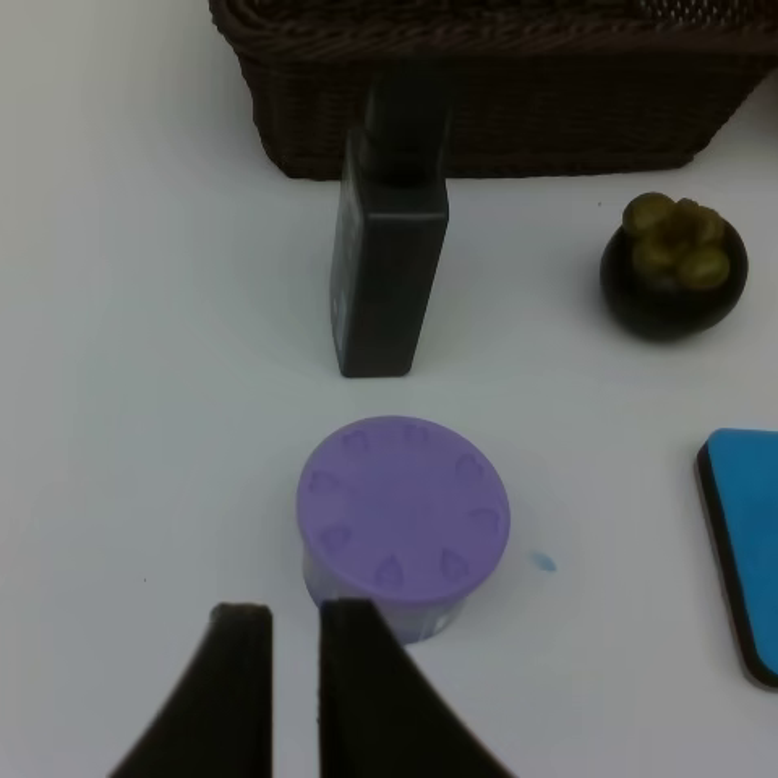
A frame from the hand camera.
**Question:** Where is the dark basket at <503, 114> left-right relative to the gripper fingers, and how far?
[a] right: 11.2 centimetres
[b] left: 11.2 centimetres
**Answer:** a

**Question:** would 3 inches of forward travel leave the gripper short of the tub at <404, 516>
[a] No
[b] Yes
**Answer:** b

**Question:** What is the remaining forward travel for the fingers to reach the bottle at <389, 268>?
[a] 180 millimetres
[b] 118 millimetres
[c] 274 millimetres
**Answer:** c

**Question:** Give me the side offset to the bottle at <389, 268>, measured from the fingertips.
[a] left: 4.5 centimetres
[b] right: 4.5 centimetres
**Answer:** b

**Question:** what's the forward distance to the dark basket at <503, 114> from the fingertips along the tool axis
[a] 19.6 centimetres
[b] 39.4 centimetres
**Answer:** b

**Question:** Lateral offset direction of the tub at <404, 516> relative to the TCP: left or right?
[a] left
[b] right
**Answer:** b

